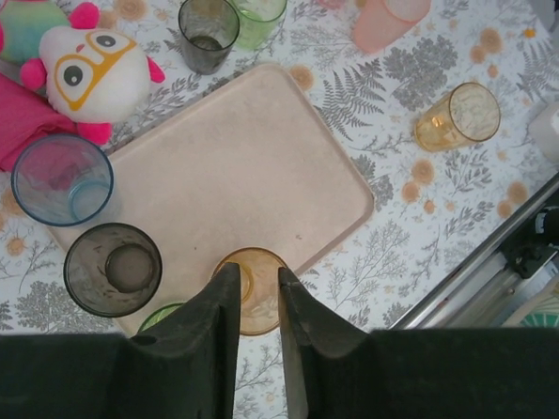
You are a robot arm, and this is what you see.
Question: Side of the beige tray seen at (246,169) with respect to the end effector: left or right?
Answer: left

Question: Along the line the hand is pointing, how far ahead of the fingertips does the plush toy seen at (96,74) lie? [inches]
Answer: 11.6 inches

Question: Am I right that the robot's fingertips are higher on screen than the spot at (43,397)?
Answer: yes

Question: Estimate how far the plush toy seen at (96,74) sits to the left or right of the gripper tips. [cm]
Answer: 17.6 centimetres to the left

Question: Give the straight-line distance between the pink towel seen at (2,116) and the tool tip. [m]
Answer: 0.376 metres

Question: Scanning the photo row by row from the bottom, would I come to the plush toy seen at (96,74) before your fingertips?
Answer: no

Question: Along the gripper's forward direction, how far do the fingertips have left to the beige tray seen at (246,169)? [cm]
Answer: 30.2 centimetres

